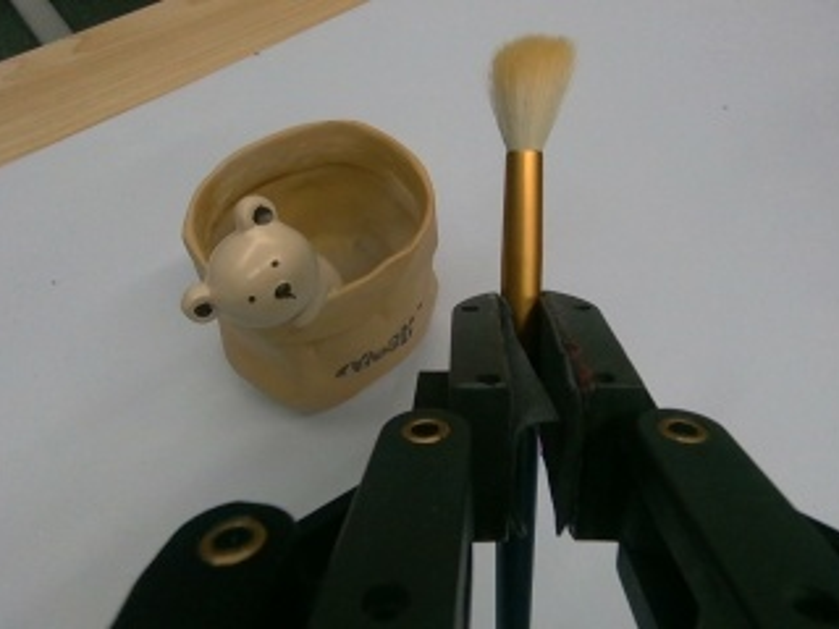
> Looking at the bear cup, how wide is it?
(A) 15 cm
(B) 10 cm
B
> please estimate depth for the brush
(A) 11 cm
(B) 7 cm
A
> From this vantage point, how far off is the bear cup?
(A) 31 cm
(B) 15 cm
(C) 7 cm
B
